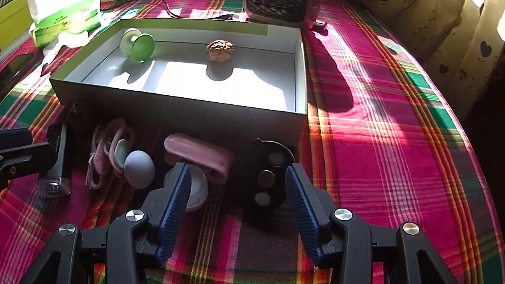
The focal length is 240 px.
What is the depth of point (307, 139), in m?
0.188
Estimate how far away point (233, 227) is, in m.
0.136
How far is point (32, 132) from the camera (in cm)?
18.3
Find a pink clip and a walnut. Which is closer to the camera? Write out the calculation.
Pink clip: pixel (199, 155), depth ~ 15.0 cm
Walnut: pixel (220, 50), depth ~ 24.7 cm
Comparison: 15.0 < 24.7
Closer to the camera: pink clip
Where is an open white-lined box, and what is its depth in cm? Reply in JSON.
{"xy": [180, 104], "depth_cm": 16.9}
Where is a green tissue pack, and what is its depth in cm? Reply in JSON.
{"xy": [63, 7], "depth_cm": 32.7}
